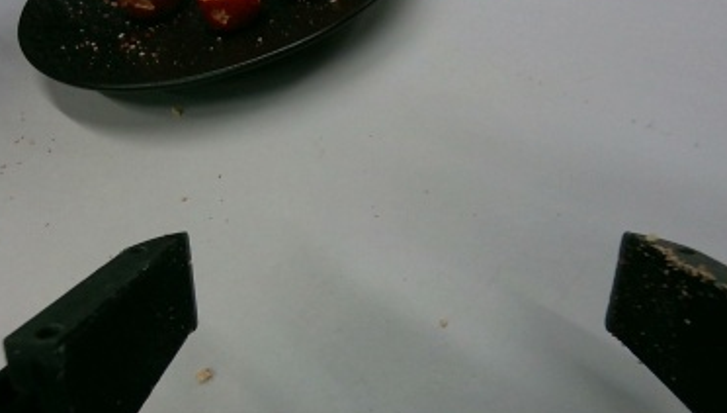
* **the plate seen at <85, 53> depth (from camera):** 8 in
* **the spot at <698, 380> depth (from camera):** 3 in
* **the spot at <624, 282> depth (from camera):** 3 in
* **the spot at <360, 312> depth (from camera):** 5 in
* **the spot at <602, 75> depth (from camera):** 7 in
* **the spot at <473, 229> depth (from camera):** 5 in
